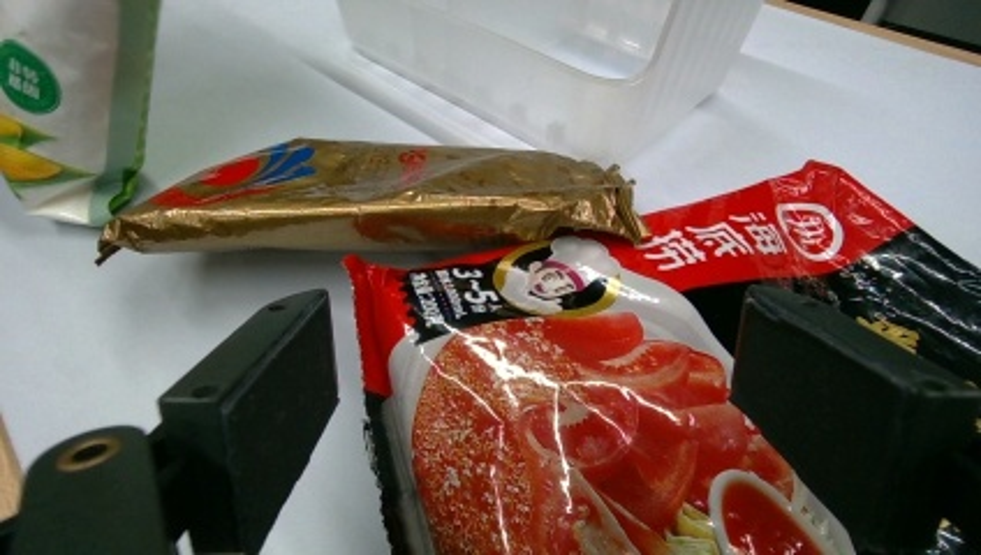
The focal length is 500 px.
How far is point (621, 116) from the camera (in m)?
0.218
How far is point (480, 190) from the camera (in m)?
0.173
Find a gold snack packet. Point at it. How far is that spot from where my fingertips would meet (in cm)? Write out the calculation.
Where the fingertips would meet: at (529, 306), depth ≈ 11.2 cm
Gold snack packet: at (318, 195), depth ≈ 17.2 cm
Ahead = object depth − fingertip depth = 17.2 − 11.2 = 6.0 cm
Right of the fingertips ≈ -6.8 cm
Down from the fingertips ≈ -3.5 cm
Distance = √(ahead² + right² + down²) = √(6.0² + (-6.8)² + (-3.5)²) = 9.7 cm
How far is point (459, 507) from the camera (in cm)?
11.3
